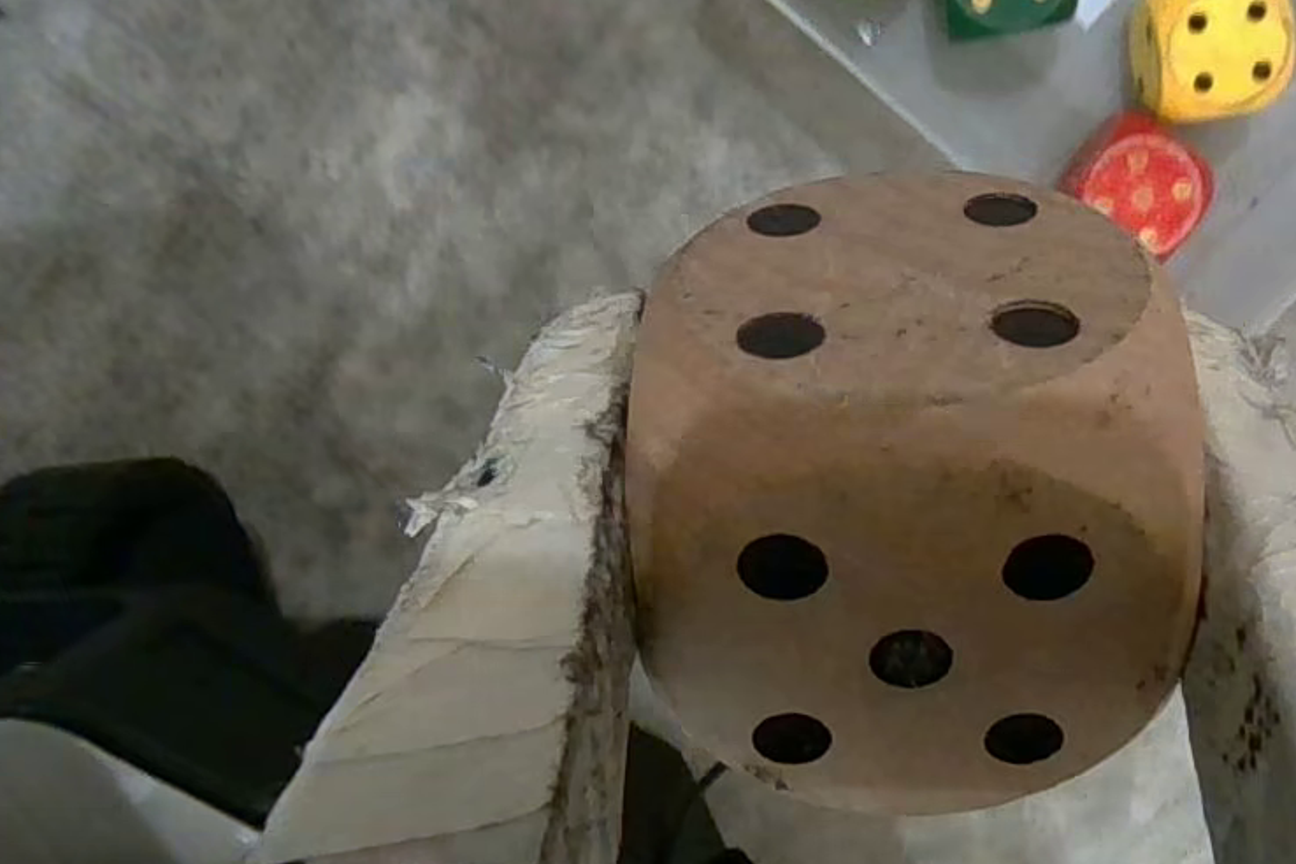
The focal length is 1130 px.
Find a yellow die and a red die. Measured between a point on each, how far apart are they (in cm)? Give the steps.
Yellow die: pixel (1210, 25), depth ~ 40.6 cm
Red die: pixel (1140, 180), depth ~ 42.3 cm
Offset across the image ~ 5.6 cm
Depth offset = 42.3 - 40.6 = 1.7 cm
Total distance = sqrt(offset across the image**2 + depth offset**2) = sqrt(5.6**2 + 1.7**2) = 5.9 cm
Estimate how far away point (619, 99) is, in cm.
47.5
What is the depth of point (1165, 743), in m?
0.55
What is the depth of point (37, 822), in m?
0.29
